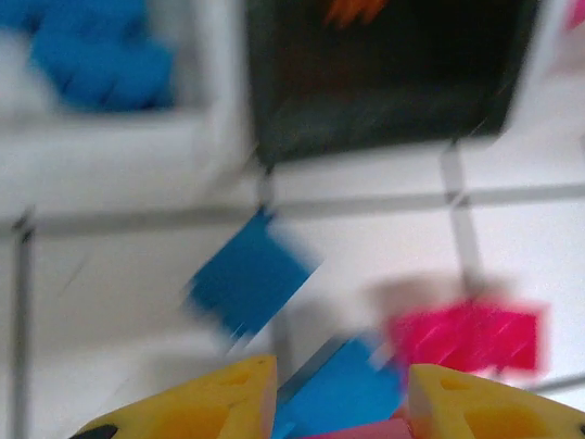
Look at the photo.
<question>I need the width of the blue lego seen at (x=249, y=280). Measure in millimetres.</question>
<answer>approximately 36 mm</answer>
